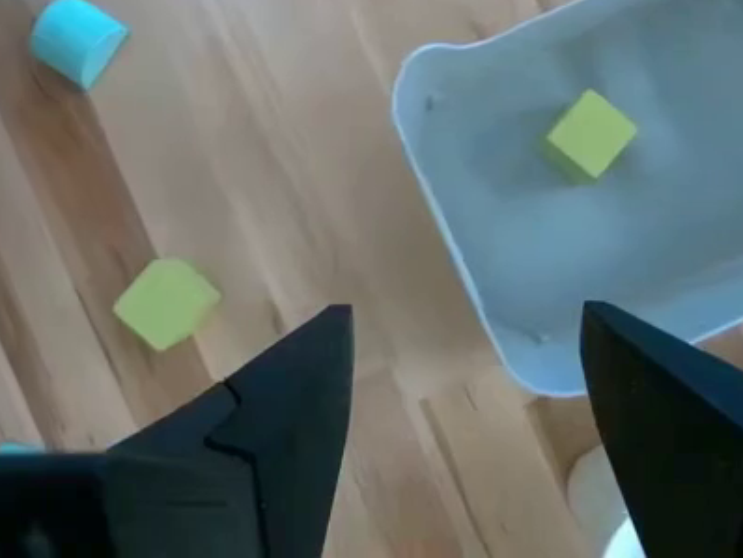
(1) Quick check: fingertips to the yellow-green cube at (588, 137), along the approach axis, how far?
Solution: 17.4 cm forward.
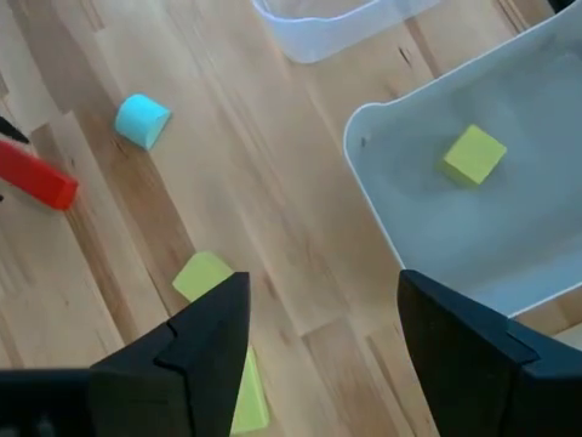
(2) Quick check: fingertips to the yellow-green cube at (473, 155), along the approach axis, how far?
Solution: 16.5 cm forward.
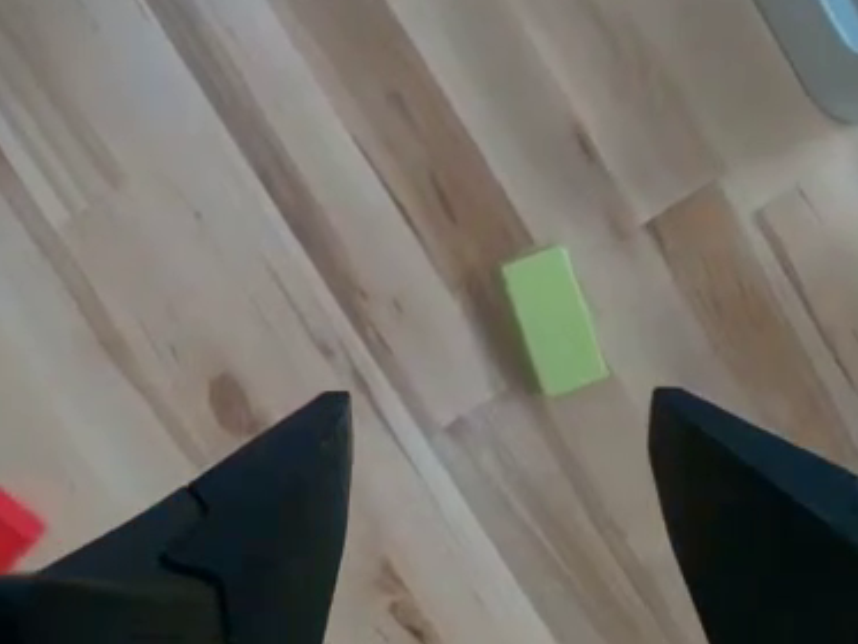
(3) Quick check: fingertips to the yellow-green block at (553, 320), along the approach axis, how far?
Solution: 19.9 cm forward.
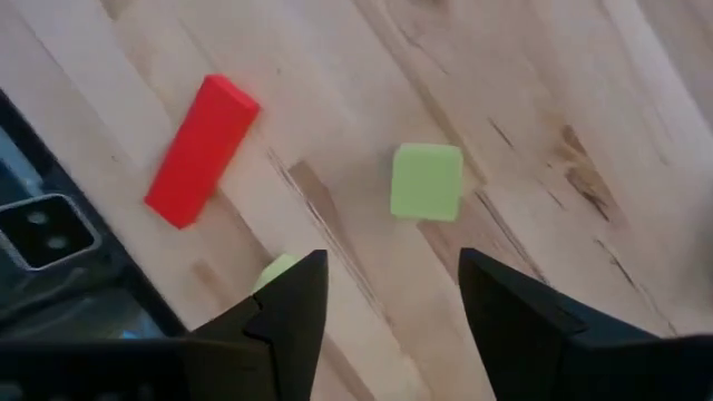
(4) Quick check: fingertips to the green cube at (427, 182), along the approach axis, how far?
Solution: 5.3 cm forward.
